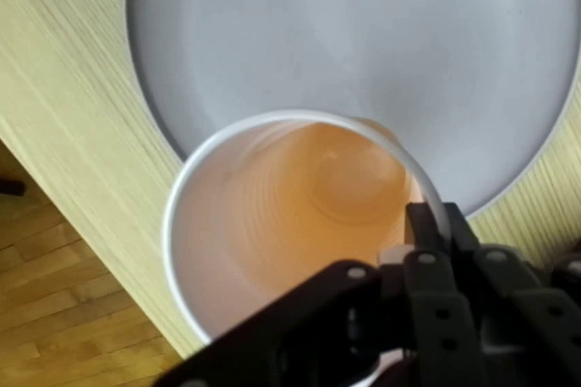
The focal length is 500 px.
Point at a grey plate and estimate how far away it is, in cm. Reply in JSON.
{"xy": [415, 34], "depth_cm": 29.3}
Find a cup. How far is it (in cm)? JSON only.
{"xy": [296, 185], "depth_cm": 24.6}
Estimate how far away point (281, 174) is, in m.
0.235
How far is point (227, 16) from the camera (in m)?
0.307
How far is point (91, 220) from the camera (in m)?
0.392
